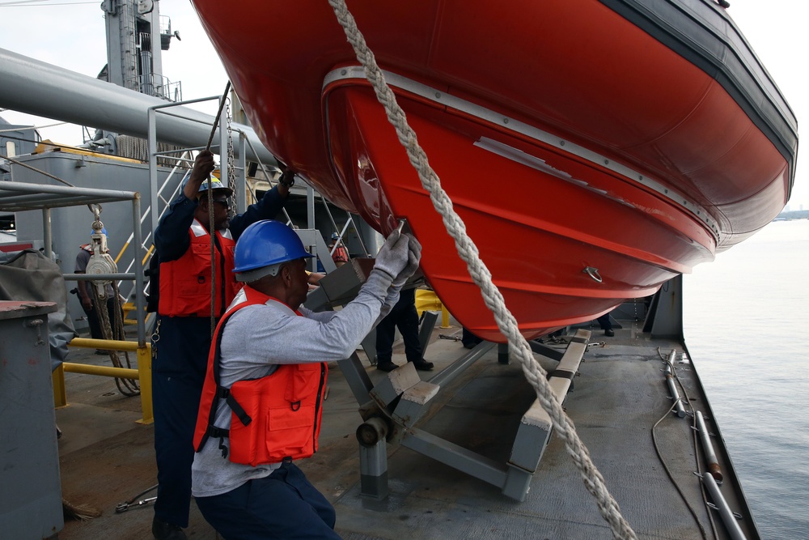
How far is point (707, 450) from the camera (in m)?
2.518
